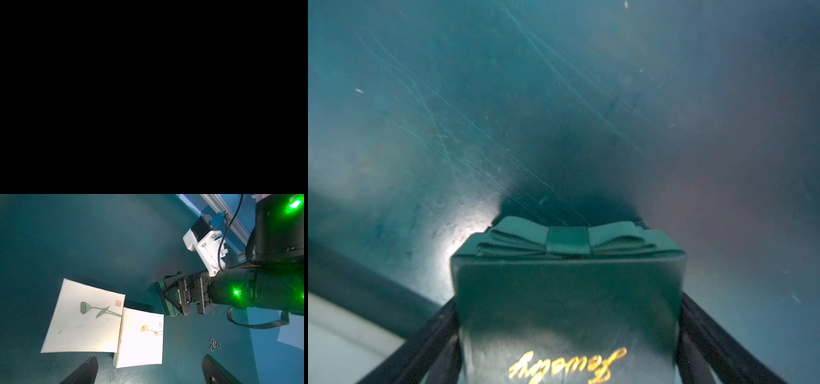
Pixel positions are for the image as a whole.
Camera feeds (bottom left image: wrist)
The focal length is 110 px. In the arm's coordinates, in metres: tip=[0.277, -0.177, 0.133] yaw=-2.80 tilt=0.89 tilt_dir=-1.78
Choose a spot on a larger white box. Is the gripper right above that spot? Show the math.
Larger white box: at (84, 315)
Spot straight below the gripper: (121, 342)
Offset right in the image ≈ -0.053 m
Offset up in the image ≈ 0.036 m
Image right, in the arm's axes = (cos(yaw), sin(yaw)) = (cos(-2.80), sin(-2.80)) = (-0.942, -0.335)
Image up, in the arm's axes = (-sin(yaw), cos(yaw)) = (0.335, -0.942)
Move = offset right · image right + offset up · image up = -0.053 · (-0.942, -0.335) + 0.036 · (0.335, -0.942) = (0.062, -0.016) m
Goal = tip + move = (0.277, -0.177) + (0.062, -0.016) = (0.339, -0.193) m
Length of the move = √(0.062² + (-0.016)²) = 0.064 m
Lined up (within 0.02 m)? 0.064 ≥ 0.02, so no
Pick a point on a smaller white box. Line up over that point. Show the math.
Smaller white box: at (141, 342)
Spot straight below the gripper: (121, 342)
Offset right in the image ≈ 0.036 m
Offset up in the image ≈ -0.003 m
Image right, in the arm's axes = (cos(yaw), sin(yaw)) = (cos(-2.80), sin(-2.80)) = (-0.942, -0.335)
Image up, in the arm's axes = (-sin(yaw), cos(yaw)) = (0.335, -0.942)
Move = offset right · image right + offset up · image up = 0.036 · (-0.942, -0.335) + (-0.003) · (0.335, -0.942) = (-0.035, -0.009) m
Goal = tip + move = (0.277, -0.177) + (-0.035, -0.009) = (0.242, -0.186) m
Length of the move = √((-0.035)² + (-0.009)²) = 0.036 m
Lined up to begin with (within 0.02 m)? 0.036 ≥ 0.02, so no
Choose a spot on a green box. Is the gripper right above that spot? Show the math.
Green box: at (169, 307)
Spot straight below the gripper: (121, 342)
Offset right in the image ≈ 0.116 m
Offset up in the image ≈ 0.061 m
Image right, in the arm's axes = (cos(yaw), sin(yaw)) = (cos(-2.80), sin(-2.80)) = (-0.942, -0.335)
Image up, in the arm's axes = (-sin(yaw), cos(yaw)) = (0.335, -0.942)
Move = offset right · image right + offset up · image up = 0.116 · (-0.942, -0.335) + 0.061 · (0.335, -0.942) = (-0.089, -0.096) m
Goal = tip + move = (0.277, -0.177) + (-0.089, -0.096) = (0.188, -0.273) m
Length of the move = √((-0.089)² + (-0.096)²) = 0.131 m
Lined up (within 0.02 m)? 0.131 ≥ 0.02, so no
